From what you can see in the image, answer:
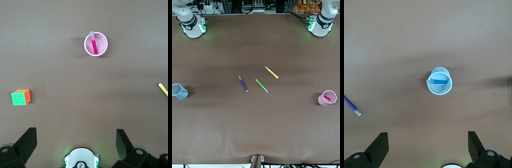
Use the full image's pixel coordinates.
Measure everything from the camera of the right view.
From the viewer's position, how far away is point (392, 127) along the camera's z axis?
689 millimetres

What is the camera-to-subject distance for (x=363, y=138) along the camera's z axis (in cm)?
73.2

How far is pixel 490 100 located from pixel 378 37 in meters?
0.551

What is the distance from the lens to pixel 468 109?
61.1 centimetres

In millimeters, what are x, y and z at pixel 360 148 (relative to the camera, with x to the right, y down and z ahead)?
(-366, 352, 757)

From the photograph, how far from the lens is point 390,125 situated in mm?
687

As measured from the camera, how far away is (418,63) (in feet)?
1.892

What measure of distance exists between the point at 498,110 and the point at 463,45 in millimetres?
333

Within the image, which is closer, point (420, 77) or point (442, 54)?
point (442, 54)

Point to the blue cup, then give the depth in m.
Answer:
(440, 89), 0.551 m

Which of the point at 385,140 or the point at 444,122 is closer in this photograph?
the point at 385,140

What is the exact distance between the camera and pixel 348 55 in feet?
1.983

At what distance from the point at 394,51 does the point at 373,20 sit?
0.141 m

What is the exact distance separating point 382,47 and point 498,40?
1.535 ft

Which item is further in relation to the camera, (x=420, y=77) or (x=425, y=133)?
(x=425, y=133)

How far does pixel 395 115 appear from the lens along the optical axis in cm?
66.6

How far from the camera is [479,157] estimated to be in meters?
0.099

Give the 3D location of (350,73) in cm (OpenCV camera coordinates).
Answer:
(-34.6, -4.6, 63.0)
